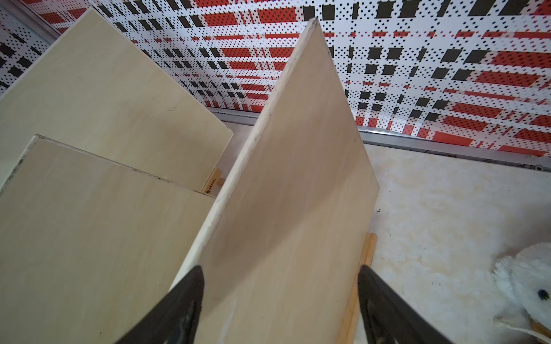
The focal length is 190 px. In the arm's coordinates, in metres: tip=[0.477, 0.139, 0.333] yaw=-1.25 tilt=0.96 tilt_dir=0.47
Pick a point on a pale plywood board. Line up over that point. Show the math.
Pale plywood board: pixel (276, 248)
Spot straight below the gripper: (299, 278)
Offset right in the image ≈ -0.013 m
Offset up in the image ≈ 0.019 m
Image right, in the arm's axes = (cos(yaw), sin(yaw)) = (cos(-1.25), sin(-1.25)) = (0.315, -0.949)
Image up, in the arm's axes = (-sin(yaw), cos(yaw)) = (0.949, 0.315)
Move = offset right × image right + offset up × image up = -0.013 × (0.315, -0.949) + 0.019 × (0.949, 0.315) = (0.014, 0.018) m
New position = tip + move = (0.477, 0.139) + (0.014, 0.018) = (0.491, 0.157) m
Distance to move = √(0.014² + 0.018²) = 0.023 m
Already lined up (within 0.02 m)? 0.023 ≥ 0.02, so no
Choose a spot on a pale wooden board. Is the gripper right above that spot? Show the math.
Pale wooden board: pixel (94, 97)
Spot straight below the gripper: (299, 278)
Offset right in the image ≈ -0.308 m
Offset up in the image ≈ 0.231 m
Image right, in the arm's axes = (cos(yaw), sin(yaw)) = (cos(-1.25), sin(-1.25)) = (0.315, -0.949)
Image up, in the arm's axes = (-sin(yaw), cos(yaw)) = (0.949, 0.315)
Move = offset right × image right + offset up × image up = -0.308 × (0.315, -0.949) + 0.231 × (0.949, 0.315) = (0.122, 0.365) m
New position = tip + move = (0.477, 0.139) + (0.122, 0.365) = (0.599, 0.504) m
Distance to move = √(0.122² + 0.365²) = 0.385 m
Lined up (within 0.02 m)? 0.385 ≥ 0.02, so no
